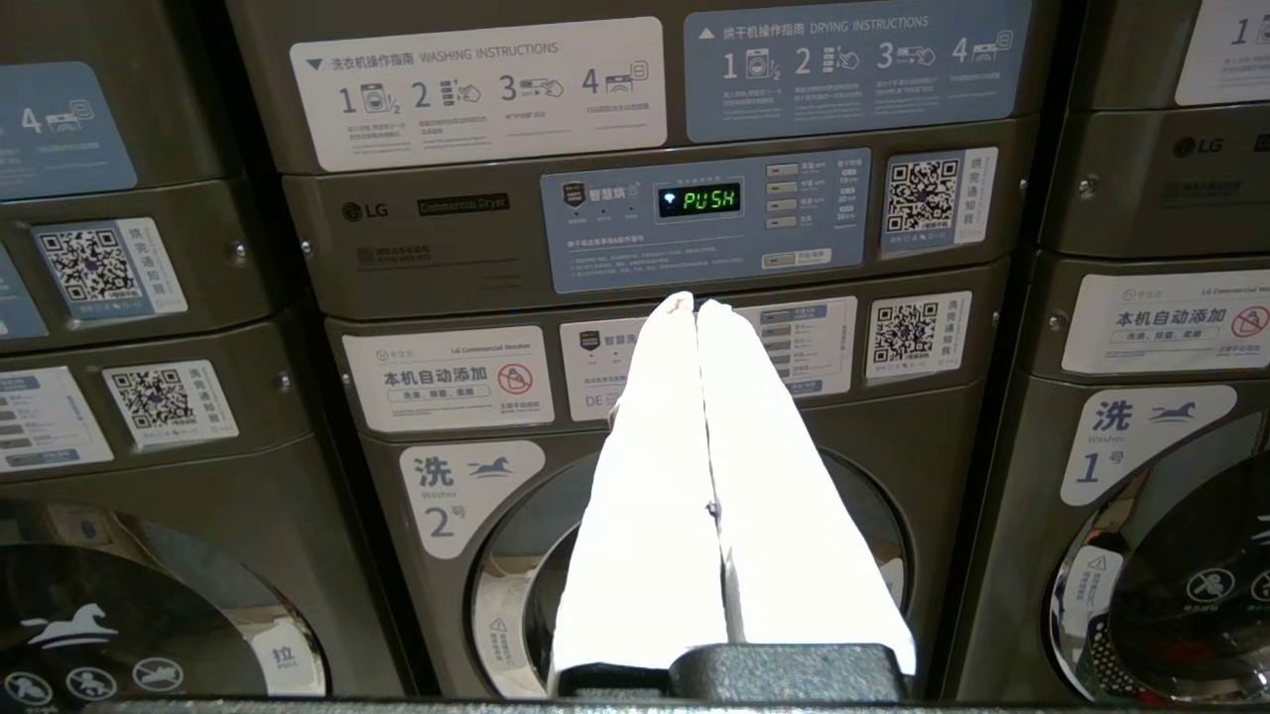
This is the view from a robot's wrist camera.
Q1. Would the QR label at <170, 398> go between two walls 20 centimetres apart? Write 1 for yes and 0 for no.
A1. 1

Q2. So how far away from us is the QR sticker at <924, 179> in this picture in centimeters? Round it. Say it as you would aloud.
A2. Fifty-seven centimetres

